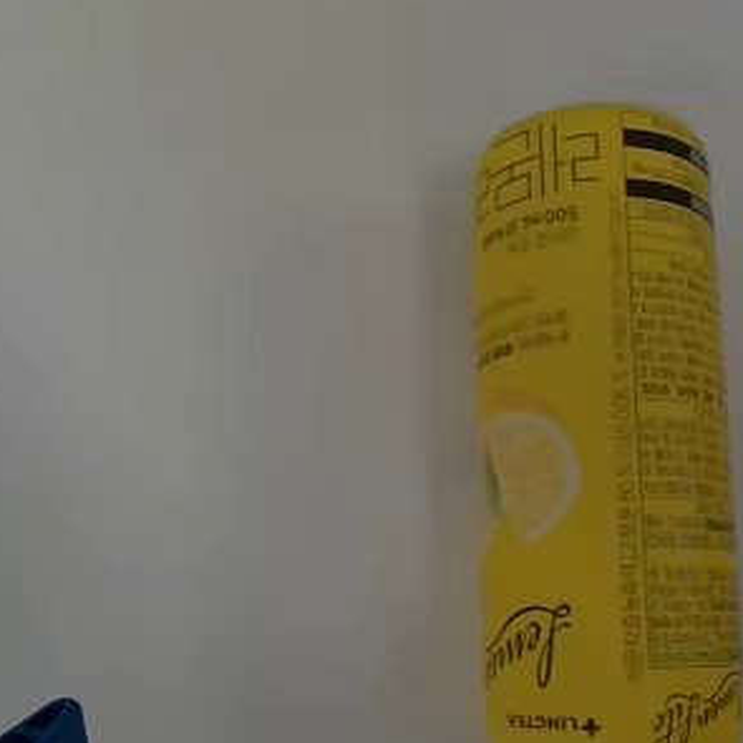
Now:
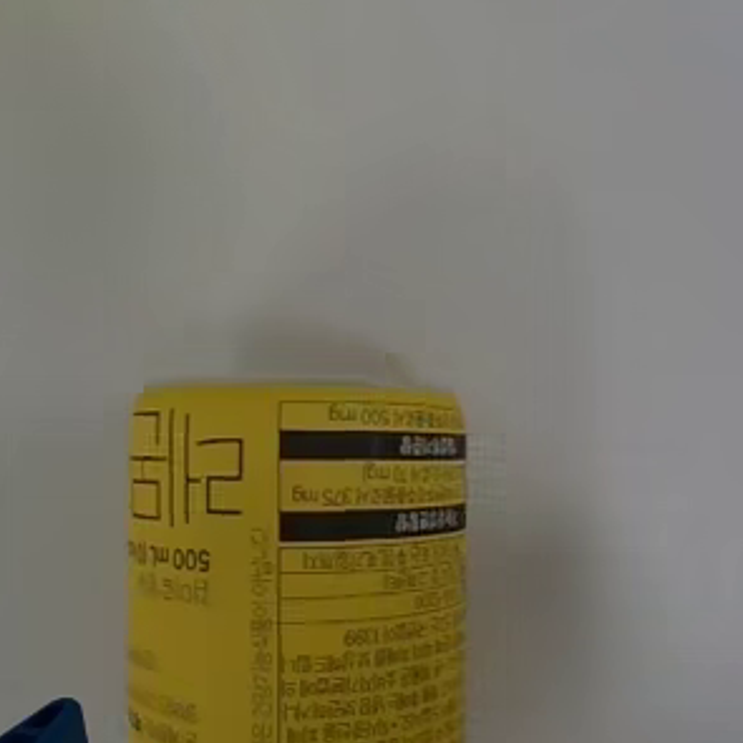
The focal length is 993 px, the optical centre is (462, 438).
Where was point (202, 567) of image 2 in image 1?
[571, 217]
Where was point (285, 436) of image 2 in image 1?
[626, 132]
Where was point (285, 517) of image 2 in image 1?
[629, 182]
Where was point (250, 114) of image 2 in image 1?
[508, 21]
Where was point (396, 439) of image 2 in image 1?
[688, 148]
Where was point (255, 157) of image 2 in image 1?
[513, 48]
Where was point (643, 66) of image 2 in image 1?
out of view
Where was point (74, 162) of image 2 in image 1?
[383, 46]
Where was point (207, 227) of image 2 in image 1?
[481, 91]
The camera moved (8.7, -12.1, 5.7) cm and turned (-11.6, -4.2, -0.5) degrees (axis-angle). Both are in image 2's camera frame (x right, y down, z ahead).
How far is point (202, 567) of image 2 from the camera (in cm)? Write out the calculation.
Same point in image 1: (571, 217)
Lens distortion: small
Without the rotation = (571, 217) rotated by (11.6, 4.2, 0.5) degrees = (659, -10)
Shift in y = -10 − 567 = -577 px
Pixels from centre = -10 − 438 = -448 px
Depth = (focal length × move down − pixels from centre × move ahead) ÷ shift = (993 × (-12.1) − (-448) × 5.7) ÷ (-577) = (-12015.3 − (-2553.6)) ÷ (-577) = -9461.7 ÷ (-577) = 16.4 cm
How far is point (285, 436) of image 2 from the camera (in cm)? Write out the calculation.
Same point in image 1: (626, 132)
Lens distortion: small
Without the rotation = (626, 132) rotated by (11.6, 4.2, 0.5) degrees = (724, -112)
Shift in y = -112 − 436 = -548 px
Pixels from centre = -112 − 438 = -550 px
Depth = (focal length × move down − pixels from centre × move ahead) ÷ shift = (993 × (-12.1) − (-550) × 5.7) ÷ (-548) = (-12015.3 − (-3135)) ÷ (-548) = -8880.3 ÷ (-548) = 16.2 cm
